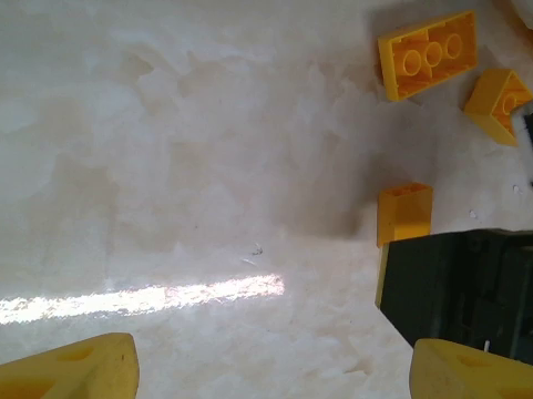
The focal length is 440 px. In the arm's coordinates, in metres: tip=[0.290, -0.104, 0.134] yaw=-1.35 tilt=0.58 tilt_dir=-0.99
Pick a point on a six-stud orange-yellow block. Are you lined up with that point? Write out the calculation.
Six-stud orange-yellow block: at (429, 54)
Where the gripper would land: (131, 215)
Error right in the image ≈ 0.159 m
Error up in the image ≈ 0.072 m
Image right, in the arm's axes = (cos(yaw), sin(yaw)) = (cos(-1.35), sin(-1.35)) = (0.219, -0.976)
Image up, in the arm's axes = (-sin(yaw), cos(yaw)) = (0.976, 0.219)
Move = error right × image right + error up × image up = 0.159 × (0.219, -0.976) + 0.072 × (0.976, 0.219) = (0.105, -0.139) m
New position = tip + move = (0.290, -0.104) + (0.105, -0.139) = (0.395, -0.243) m
Distance to move = √(0.105² + (-0.139)²) = 0.174 m
Lined up (within 0.02 m)? 0.174 ≥ 0.02, so no
